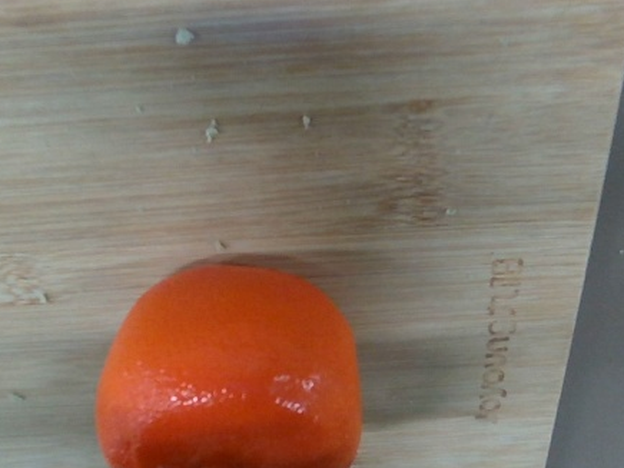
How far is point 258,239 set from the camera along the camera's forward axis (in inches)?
6.64

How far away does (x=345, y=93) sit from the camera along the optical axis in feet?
0.495

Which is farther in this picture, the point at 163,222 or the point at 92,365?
the point at 92,365

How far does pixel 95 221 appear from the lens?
0.165 metres

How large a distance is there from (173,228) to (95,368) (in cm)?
6.2

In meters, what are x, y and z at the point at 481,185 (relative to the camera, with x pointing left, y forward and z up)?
(-0.049, 0.162, 0.014)

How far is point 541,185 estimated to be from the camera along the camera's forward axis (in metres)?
0.162

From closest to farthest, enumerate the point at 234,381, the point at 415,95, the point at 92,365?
the point at 234,381
the point at 415,95
the point at 92,365

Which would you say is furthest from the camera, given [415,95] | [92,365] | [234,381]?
[92,365]

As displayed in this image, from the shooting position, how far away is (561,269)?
174mm

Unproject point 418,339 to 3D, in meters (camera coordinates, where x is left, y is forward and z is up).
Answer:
(-0.036, 0.185, -0.036)

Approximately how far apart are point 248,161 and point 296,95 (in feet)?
0.074

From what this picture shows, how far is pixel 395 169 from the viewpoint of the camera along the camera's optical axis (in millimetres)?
160

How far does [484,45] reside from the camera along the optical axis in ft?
0.480

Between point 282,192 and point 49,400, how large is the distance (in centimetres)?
11.6

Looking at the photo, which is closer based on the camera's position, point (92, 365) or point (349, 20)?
point (349, 20)

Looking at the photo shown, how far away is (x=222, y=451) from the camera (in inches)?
5.08

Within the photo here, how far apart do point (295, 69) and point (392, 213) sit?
49 millimetres

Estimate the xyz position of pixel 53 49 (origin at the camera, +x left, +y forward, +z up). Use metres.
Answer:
(0.066, 0.146, 0.047)

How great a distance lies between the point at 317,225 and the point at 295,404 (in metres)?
0.056

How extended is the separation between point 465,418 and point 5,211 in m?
0.169

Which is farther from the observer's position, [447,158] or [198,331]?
[447,158]

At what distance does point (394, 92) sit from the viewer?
151 mm
